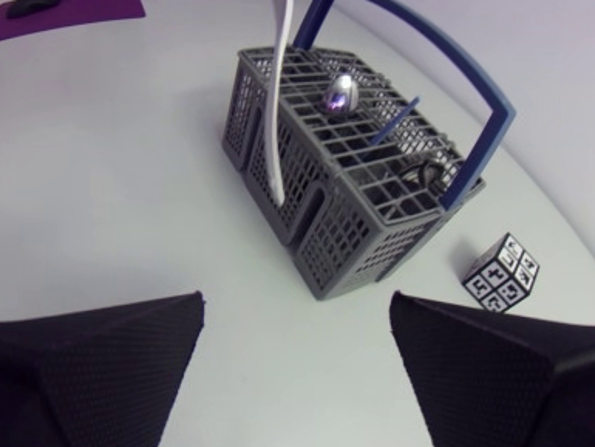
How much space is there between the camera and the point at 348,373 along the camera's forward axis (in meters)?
0.271

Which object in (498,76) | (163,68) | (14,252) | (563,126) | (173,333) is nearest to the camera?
(173,333)

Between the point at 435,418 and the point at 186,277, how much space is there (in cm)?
24.3

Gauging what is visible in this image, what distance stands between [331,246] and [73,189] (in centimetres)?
25.1

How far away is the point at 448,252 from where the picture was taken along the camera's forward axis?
0.392m

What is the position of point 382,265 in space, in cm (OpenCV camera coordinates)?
(7.3, 3.6, 29.5)

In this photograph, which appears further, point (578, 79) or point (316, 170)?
point (578, 79)

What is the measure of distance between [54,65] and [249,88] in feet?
1.139

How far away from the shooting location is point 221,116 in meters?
0.417

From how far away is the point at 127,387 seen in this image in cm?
6.2

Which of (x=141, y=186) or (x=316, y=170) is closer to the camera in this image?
(x=316, y=170)

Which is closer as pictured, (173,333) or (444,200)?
(173,333)

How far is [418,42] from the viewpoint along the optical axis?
0.721m

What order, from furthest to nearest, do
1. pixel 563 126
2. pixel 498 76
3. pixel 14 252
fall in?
pixel 498 76 > pixel 563 126 > pixel 14 252

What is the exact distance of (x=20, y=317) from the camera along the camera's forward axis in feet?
0.684

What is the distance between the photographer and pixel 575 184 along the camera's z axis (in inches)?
21.06

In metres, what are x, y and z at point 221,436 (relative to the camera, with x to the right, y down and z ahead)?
(-0.054, 0.152, 0.214)

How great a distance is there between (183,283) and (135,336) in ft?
0.718

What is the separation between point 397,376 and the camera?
28.0cm

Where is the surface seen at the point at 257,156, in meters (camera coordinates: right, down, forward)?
(-0.038, -0.063, 0.328)

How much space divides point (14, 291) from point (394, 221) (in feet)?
0.991

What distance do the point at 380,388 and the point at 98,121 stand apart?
0.408 meters

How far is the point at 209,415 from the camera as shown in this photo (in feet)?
0.723
